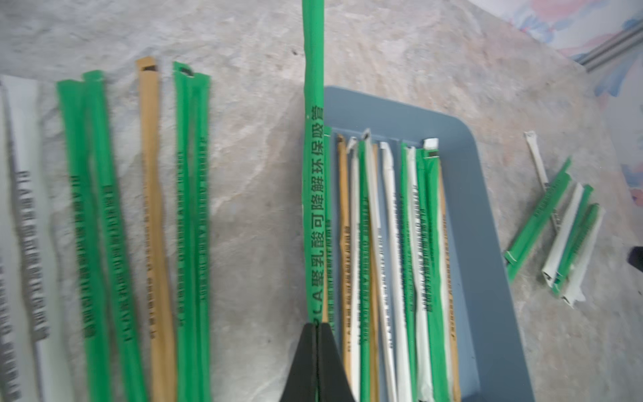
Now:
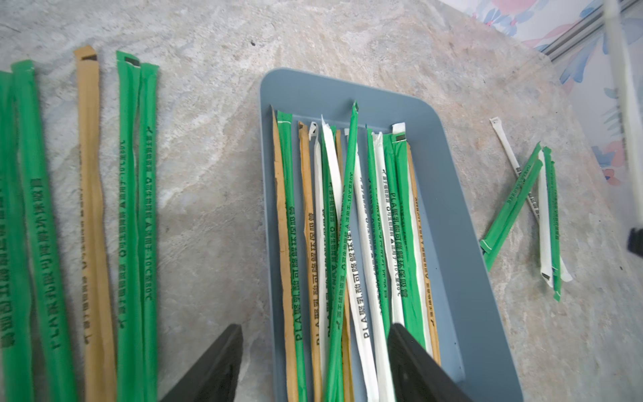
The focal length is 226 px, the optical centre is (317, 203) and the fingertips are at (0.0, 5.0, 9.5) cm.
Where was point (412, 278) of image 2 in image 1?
[437, 293]
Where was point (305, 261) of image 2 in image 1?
[340, 272]
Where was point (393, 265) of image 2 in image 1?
[419, 281]
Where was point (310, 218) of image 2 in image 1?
[346, 231]
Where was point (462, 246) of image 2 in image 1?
[487, 263]
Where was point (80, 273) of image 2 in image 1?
[145, 274]
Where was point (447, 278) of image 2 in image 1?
[469, 293]
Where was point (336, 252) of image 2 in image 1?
[368, 265]
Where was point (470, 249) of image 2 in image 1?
[494, 266]
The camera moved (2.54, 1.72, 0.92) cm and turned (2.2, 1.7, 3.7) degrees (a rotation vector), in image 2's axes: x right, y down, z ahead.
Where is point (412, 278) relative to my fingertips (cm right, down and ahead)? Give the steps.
In image 1: (437, 293)
Lens distortion: small
With the camera's turn undone = (437, 293) rotated by (-2.2, -1.7, -3.7) degrees = (436, 294)
Disparity in x = 436 - 412 = 24 px
Pixels from centre = 436 - 317 = 119 px
Depth = (focal length * move right - pixels from centre * move ahead) / disparity = (226 * 2.54 - 119 * 0.92) / 24 = (574.04 - 109.48) / 24 = 464.56 / 24 = 19.4 cm
Right of the camera ≈ 8.2 cm
Down from the camera ≈ 6.0 cm
Offset = (right, down, depth) - fingertips = (8.2, 6.0, 19.4) - (0.0, 5.0, 9.5) = (8.2, 1.0, 9.9) cm
Would the fingertips close on that exact spot? no
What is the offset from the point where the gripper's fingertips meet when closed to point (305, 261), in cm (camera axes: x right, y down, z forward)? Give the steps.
In image 1: (340, 272)
Lens distortion: small
With the camera's turn undone = (340, 272) rotated by (-2.2, -1.7, -3.7) degrees = (338, 280)
Disparity in x = 338 - 305 = 33 px
Pixels from centre = 338 - 317 = 21 px
Depth = (focal length * move right - pixels from centre * move ahead) / disparity = (226 * 2.54 - 21 * 0.92) / 33 = (574.04 - 19.32) / 33 = 554.72 / 33 = 16.8 cm
Right of the camera ≈ -0.9 cm
Down from the camera ≈ 4.0 cm
Offset = (right, down, depth) - fingertips = (-0.9, 4.0, 16.8) - (0.0, 5.0, 9.5) = (-0.9, -1.0, 7.3) cm
Would the fingertips close on that exact spot? no
